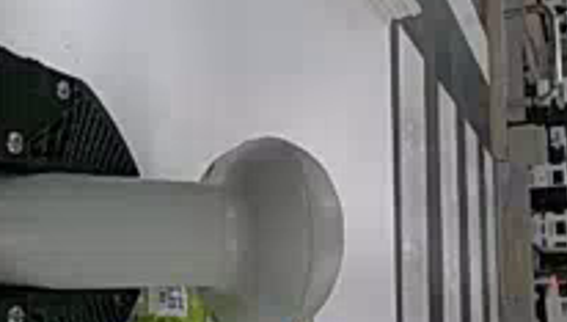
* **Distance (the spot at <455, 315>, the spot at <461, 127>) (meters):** 1.582
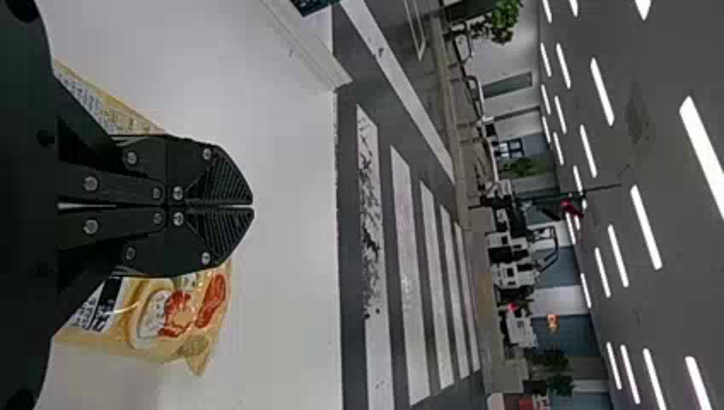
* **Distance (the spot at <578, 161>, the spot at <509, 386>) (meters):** 6.165
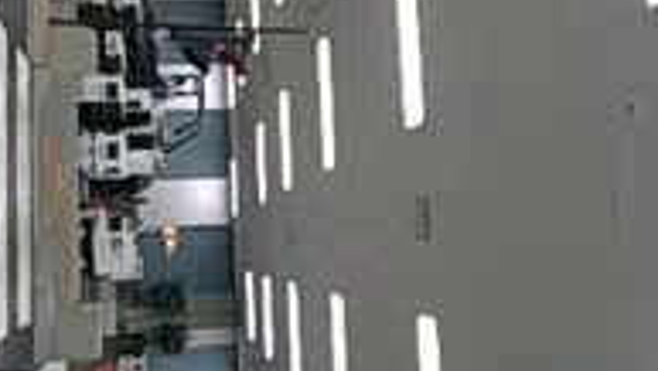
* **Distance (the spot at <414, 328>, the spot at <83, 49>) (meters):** 4.137
